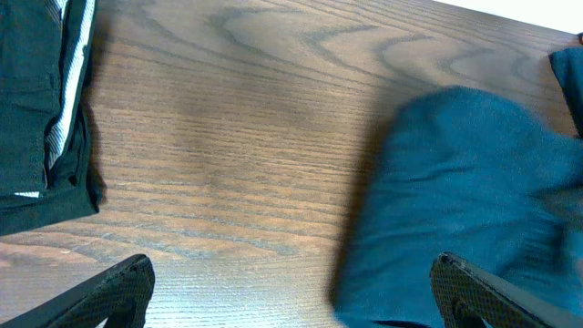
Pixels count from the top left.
the navy cloth at (472, 159) horizontal side vs hand - Right
